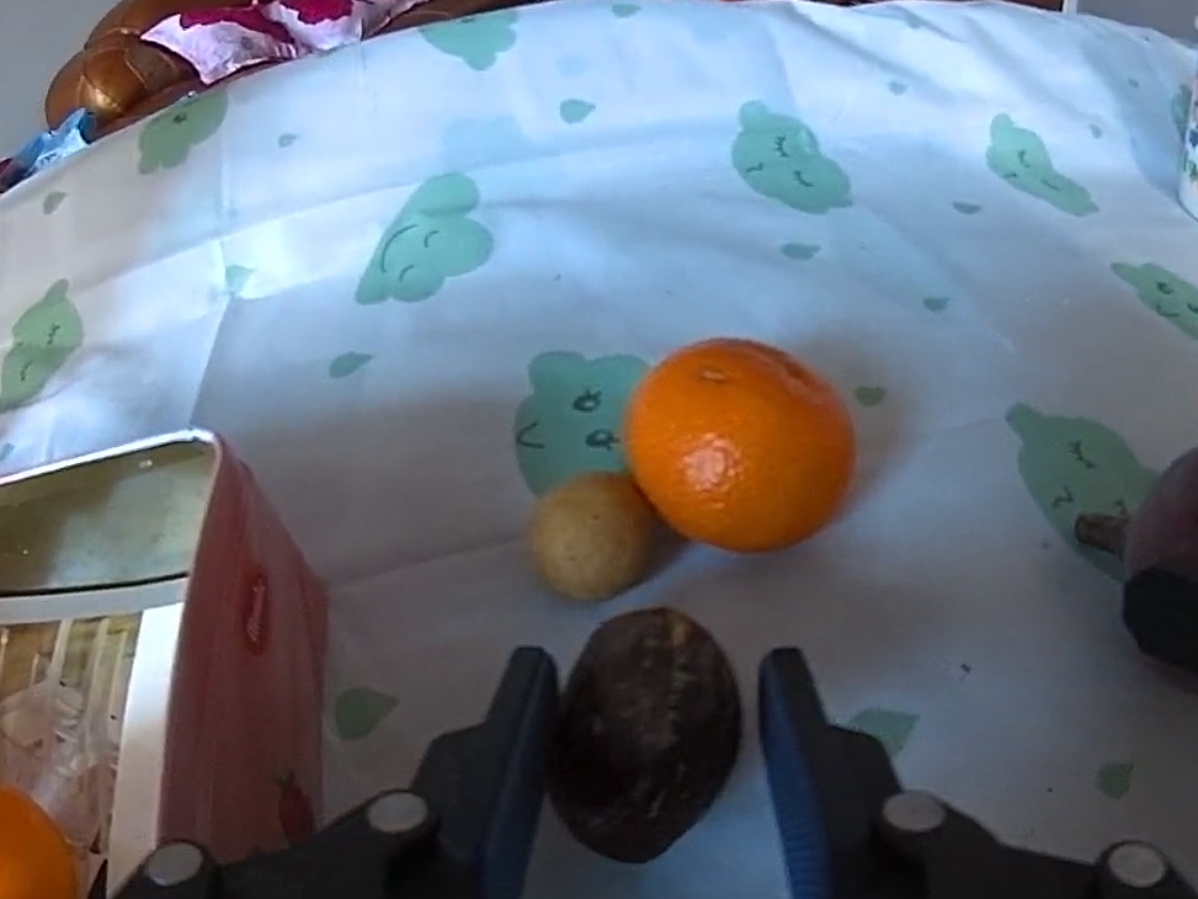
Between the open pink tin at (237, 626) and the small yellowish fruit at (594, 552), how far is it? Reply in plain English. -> Straight-line distance, the small yellowish fruit at (594, 552) to the open pink tin at (237, 626): 6.7 centimeters.
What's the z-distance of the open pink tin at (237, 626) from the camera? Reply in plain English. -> The distance between the lens and the open pink tin at (237, 626) is 10.9 centimeters.
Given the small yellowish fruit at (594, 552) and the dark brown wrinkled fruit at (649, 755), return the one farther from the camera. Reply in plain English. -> Of the small yellowish fruit at (594, 552) and the dark brown wrinkled fruit at (649, 755), the one with the larger depth is the small yellowish fruit.
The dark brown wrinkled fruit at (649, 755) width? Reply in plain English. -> The real-world width of the dark brown wrinkled fruit at (649, 755) is close to 2.8 centimeters.
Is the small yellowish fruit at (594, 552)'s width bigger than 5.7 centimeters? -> No.
